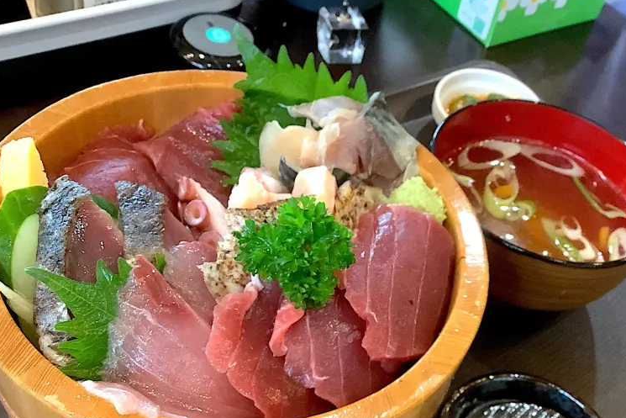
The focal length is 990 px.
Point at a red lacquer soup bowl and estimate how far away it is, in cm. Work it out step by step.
Pixel: (599, 153)
Edge pixels: (508, 99), (602, 294)
Apparent size = sqrt((602 - 508)^2 + (294 - 99)^2) = 216 px
True size ≈ 10.7 cm
Depth = focal length * true size / apparent size = 990 * 10.7 / 216 = 49.0 cm
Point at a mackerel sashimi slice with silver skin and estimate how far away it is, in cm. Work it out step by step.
Pixel: (68, 254)
Edge pixels: (48, 358), (81, 187)
Apparent size = sqrt((81 - 48)^2 + (358 - 187)^2) = 174 px
True size ≈ 6.7 cm
Depth = focal length * true size / apparent size = 990 * 6.7 / 174 = 38.1 cm
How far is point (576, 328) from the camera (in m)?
0.497
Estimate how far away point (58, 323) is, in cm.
35.5
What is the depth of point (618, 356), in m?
0.489
